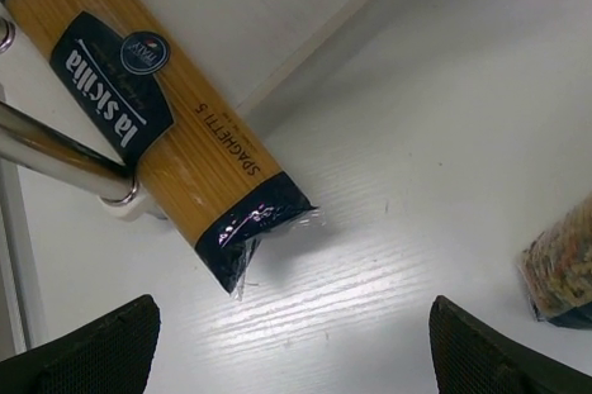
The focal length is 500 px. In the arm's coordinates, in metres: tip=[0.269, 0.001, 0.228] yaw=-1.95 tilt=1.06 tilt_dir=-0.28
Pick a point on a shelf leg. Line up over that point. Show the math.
Shelf leg: pixel (19, 141)
Going straight down, the gripper lands at: (352, 320)
Gap right in the image: about -0.141 m
Gap up in the image: about 0.077 m
Image right, in the arm's axes = (cos(yaw), sin(yaw)) = (cos(-1.95), sin(-1.95)) = (-0.370, -0.929)
Image up, in the arm's axes = (-sin(yaw), cos(yaw)) = (0.929, -0.370)
Move = gap right * image right + gap up * image up = -0.141 * (-0.370, -0.929) + 0.077 * (0.929, -0.370) = (0.124, 0.102) m
Target = tip + move = (0.269, 0.001) + (0.124, 0.102) = (0.393, 0.103) m
Distance to move = sqrt(0.124^2 + 0.102^2) = 0.161 m
Already lined up (within 0.02 m)? 0.161 >= 0.02, so no
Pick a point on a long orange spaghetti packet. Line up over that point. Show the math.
Long orange spaghetti packet: pixel (146, 109)
Going straight down, the gripper lands at: (352, 320)
Gap right in the image: about -0.114 m
Gap up in the image: about 0.122 m
Image right, in the arm's axes = (cos(yaw), sin(yaw)) = (cos(-1.95), sin(-1.95)) = (-0.370, -0.929)
Image up, in the arm's axes = (-sin(yaw), cos(yaw)) = (0.929, -0.370)
Move = gap right * image right + gap up * image up = -0.114 * (-0.370, -0.929) + 0.122 * (0.929, -0.370) = (0.156, 0.061) m
Target = tip + move = (0.269, 0.001) + (0.156, 0.061) = (0.425, 0.062) m
Distance to move = sqrt(0.156^2 + 0.061^2) = 0.168 m
Already lined up (within 0.02 m)? 0.168 >= 0.02, so no
